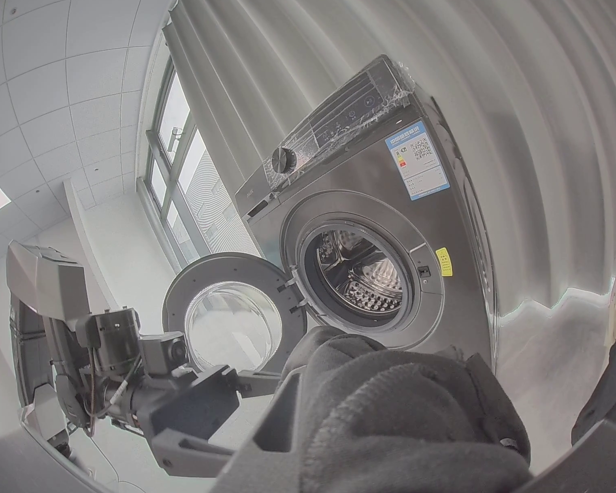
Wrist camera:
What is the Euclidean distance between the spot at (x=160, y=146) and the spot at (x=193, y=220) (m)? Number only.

1.18

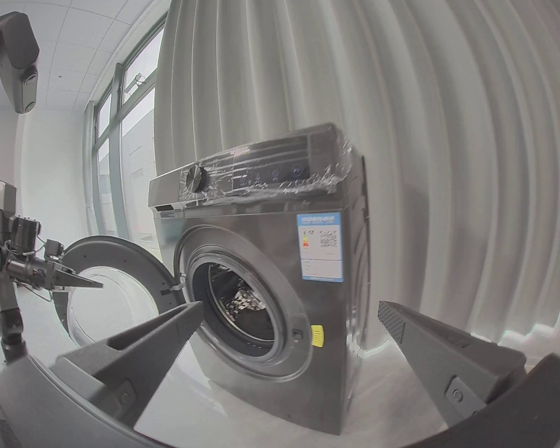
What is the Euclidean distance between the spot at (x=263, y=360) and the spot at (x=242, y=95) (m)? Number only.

1.04

